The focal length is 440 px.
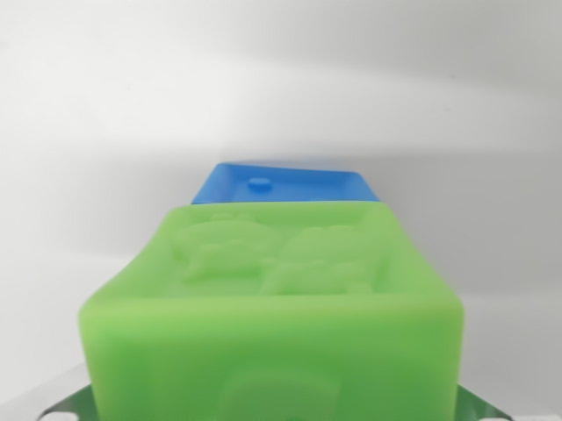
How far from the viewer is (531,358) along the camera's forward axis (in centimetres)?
18.4

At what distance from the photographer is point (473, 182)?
163 mm

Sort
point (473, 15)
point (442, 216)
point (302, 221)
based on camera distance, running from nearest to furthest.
point (302, 221), point (473, 15), point (442, 216)

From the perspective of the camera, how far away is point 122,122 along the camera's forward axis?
15.7cm

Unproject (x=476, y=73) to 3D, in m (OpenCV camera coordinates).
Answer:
(0.064, -0.047, 0.151)

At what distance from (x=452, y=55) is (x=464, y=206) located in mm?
54

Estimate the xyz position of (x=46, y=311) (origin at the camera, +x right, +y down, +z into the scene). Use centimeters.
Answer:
(-9.6, 4.0, 17.9)

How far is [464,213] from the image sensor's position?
6.54 inches

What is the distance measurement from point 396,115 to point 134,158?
9.4 centimetres

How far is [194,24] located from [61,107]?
5.5cm

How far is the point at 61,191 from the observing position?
16.4cm

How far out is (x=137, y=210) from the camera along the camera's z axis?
166 millimetres

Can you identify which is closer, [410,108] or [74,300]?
[410,108]

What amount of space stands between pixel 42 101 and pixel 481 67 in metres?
0.150

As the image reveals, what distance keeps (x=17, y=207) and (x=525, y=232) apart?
190 millimetres

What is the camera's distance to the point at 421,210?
0.166 metres

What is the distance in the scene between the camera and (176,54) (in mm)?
150

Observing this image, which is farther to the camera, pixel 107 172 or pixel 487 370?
pixel 487 370

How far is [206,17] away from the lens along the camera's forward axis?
14.7cm

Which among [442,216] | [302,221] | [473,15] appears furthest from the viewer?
[442,216]

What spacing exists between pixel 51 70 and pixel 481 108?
148 millimetres

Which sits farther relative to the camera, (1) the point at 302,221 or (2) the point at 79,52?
(2) the point at 79,52

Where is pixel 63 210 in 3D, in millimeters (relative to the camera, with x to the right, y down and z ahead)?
(-83, 0, 166)
